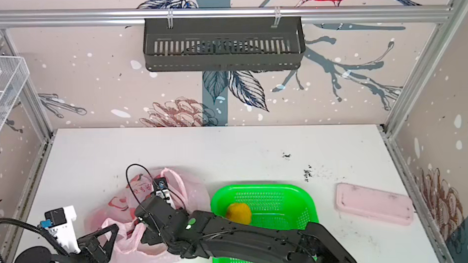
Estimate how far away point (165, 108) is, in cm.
124.3
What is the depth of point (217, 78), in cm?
115.5
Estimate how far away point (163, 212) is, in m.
0.704
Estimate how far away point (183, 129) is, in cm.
129.1
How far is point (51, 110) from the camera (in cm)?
123.9
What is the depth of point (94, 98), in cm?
119.9
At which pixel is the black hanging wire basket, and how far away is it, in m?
(170, 44), 0.974 m
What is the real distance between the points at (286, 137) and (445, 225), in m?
0.520
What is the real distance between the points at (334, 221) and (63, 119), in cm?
94.6
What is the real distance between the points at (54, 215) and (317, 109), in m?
0.925
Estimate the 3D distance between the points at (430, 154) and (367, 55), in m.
0.367
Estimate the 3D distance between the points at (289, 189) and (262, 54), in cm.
42.1
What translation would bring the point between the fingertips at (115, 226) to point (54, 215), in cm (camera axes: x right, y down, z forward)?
-9.1, -3.7, -9.4
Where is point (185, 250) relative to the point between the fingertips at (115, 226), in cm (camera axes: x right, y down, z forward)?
15.0, 2.6, -9.8
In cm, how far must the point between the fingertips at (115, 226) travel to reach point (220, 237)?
25.0
